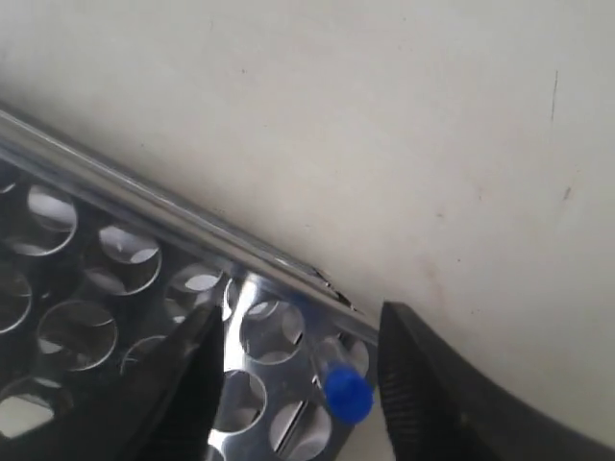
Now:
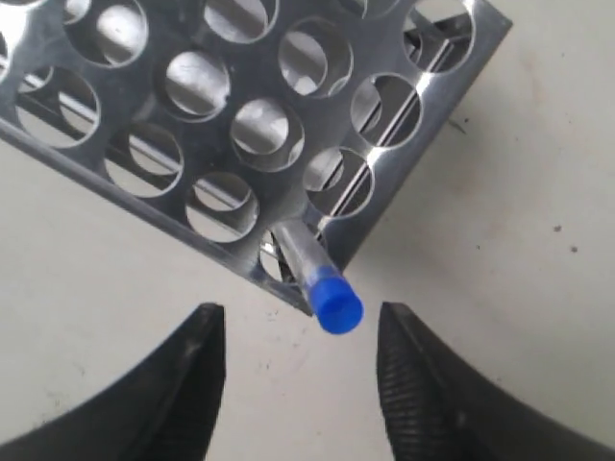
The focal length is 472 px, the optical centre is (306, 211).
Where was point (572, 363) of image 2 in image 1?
out of view
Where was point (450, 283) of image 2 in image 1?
out of view
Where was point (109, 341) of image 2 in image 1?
out of view
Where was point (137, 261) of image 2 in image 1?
out of view
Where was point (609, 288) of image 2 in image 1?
hidden
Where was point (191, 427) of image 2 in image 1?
on the gripper
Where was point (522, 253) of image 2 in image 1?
hidden
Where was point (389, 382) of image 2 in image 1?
on the gripper
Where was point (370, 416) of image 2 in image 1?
out of view
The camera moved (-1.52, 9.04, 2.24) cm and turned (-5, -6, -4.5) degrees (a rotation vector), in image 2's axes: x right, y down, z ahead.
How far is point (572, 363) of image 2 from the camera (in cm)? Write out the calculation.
In image 1: out of view, so can't triangulate
Depth ≈ 28.3 cm
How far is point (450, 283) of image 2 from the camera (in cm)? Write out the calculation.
In image 1: out of view, so can't triangulate
Depth ≈ 25.9 cm
